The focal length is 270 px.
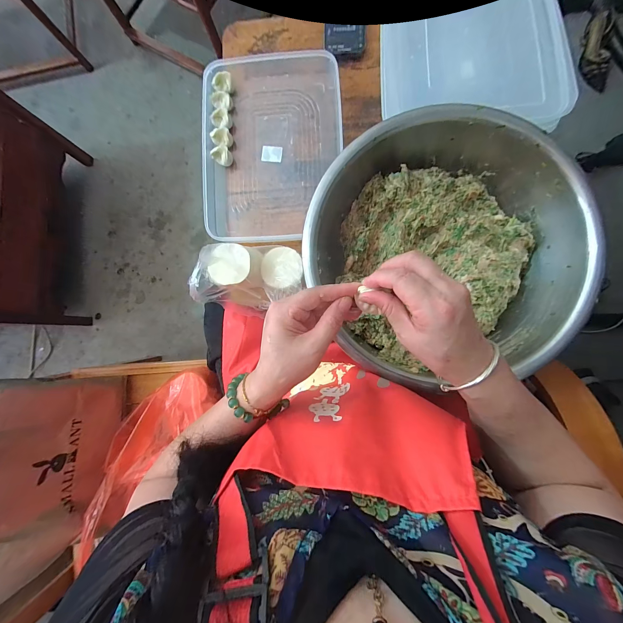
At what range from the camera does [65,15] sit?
118.3 cm

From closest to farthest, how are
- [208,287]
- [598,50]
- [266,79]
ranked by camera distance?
[208,287], [266,79], [598,50]

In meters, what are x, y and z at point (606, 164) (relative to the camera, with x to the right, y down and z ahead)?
(1.171, -0.584, 1.084)

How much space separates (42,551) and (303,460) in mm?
597

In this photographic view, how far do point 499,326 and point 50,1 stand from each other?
6.677 feet

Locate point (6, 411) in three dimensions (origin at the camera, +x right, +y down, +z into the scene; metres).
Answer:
(-0.506, 0.165, 0.453)

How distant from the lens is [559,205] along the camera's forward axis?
389 mm

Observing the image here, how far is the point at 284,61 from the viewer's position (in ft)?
1.762

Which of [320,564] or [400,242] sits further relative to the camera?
[400,242]

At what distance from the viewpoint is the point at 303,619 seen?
14.5cm

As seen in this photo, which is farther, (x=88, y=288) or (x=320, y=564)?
(x=88, y=288)

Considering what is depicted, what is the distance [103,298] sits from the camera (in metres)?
1.106

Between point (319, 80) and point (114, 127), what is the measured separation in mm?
1127

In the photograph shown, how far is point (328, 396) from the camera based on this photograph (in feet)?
1.127

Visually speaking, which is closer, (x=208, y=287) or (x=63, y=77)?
(x=208, y=287)

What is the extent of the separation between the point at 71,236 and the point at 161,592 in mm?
1318

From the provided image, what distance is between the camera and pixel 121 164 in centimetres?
114.8

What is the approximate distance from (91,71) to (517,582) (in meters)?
1.905

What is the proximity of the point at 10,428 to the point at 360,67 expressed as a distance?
90.9 centimetres

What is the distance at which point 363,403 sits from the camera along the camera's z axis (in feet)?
0.970

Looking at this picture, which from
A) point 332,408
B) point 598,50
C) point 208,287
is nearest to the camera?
point 332,408

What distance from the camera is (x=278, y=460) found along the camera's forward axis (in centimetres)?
22.4

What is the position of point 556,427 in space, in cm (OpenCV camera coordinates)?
(24.3, 11.6, 27.1)
